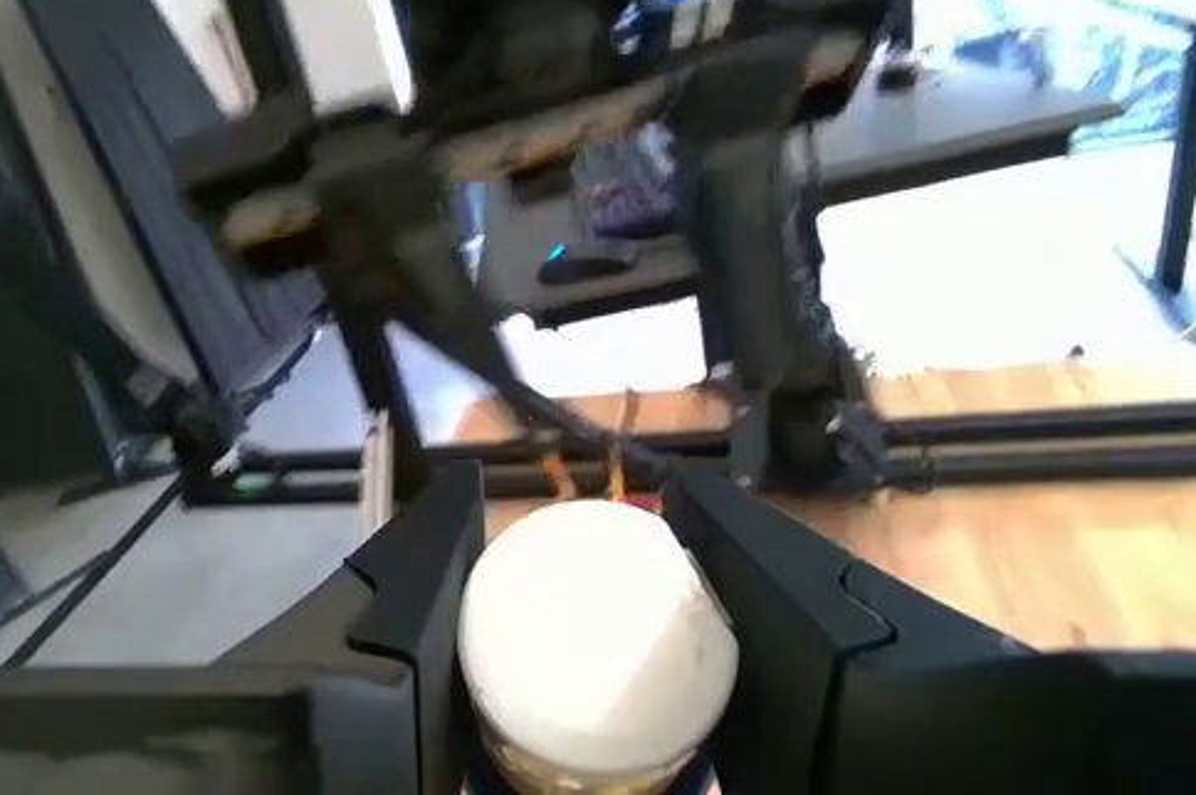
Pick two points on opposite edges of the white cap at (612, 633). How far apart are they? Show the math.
Physical size ≈ 2.5 cm
Opposite edges: (479, 707), (702, 585)
Apparent size = √((702 − 479)² + (707 − 585)²) = 254 px
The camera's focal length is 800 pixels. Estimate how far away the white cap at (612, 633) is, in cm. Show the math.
Distance from the camera = focal length × physical size ÷ apparent size = 800 × 2.5 ÷ 254 = 7.9 cm
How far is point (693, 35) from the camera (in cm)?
19.9
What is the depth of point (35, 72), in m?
2.453
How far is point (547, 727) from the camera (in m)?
0.070
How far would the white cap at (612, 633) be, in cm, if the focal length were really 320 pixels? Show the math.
Distance from the camera = focal length × physical size ÷ apparent size = 320 × 2.5 ÷ 254 = 3.1 cm
